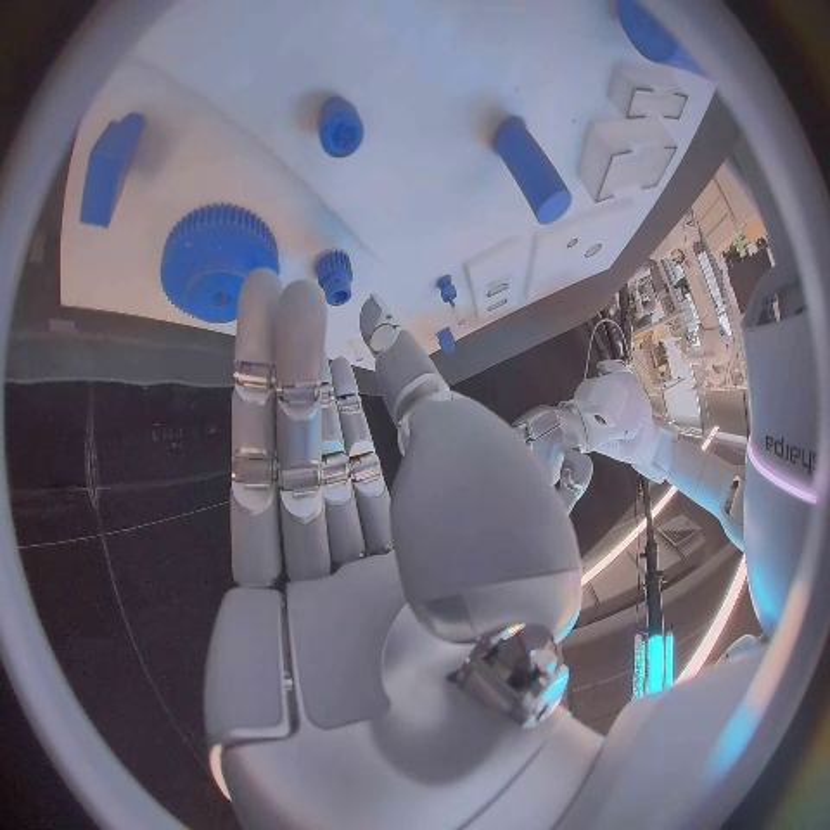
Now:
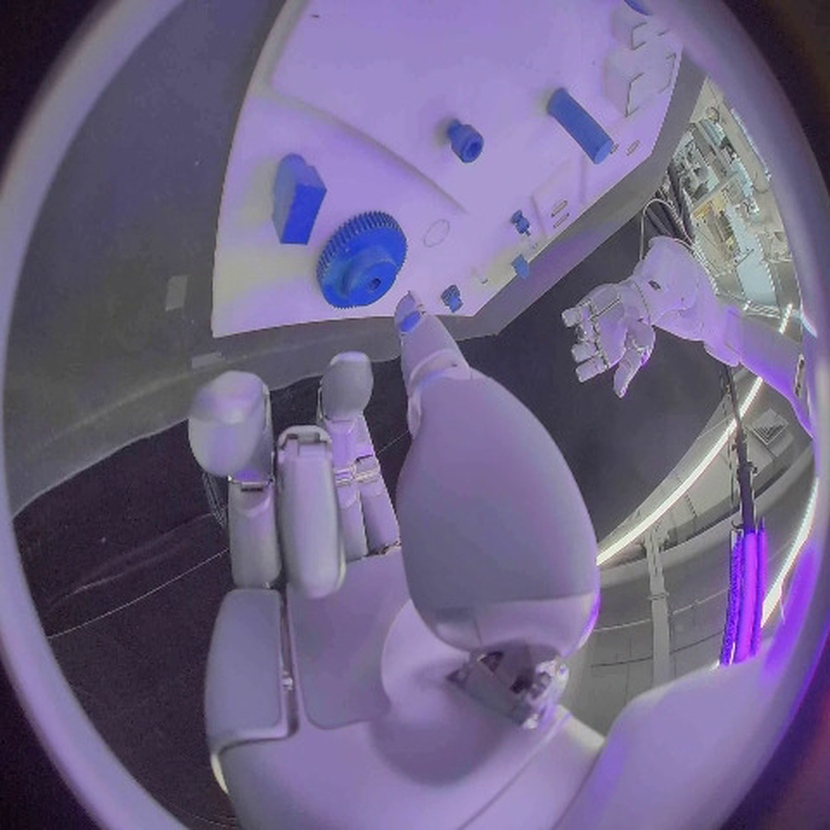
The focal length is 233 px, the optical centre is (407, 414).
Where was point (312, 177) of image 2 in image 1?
moved
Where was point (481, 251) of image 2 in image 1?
[394, 307]
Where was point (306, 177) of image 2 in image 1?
moved
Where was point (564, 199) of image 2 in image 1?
[504, 282]
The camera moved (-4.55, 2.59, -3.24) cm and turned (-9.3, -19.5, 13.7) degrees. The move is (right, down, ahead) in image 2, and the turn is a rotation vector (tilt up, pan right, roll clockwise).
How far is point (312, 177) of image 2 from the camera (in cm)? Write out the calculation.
In image 1: it moved, so can't triangulate
Depth by eye ≈ 6.3 cm
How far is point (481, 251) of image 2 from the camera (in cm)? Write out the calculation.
In image 1: (394, 307)
Lens distortion: too large to triangulate
Depth by eye ≈ 21.4 cm
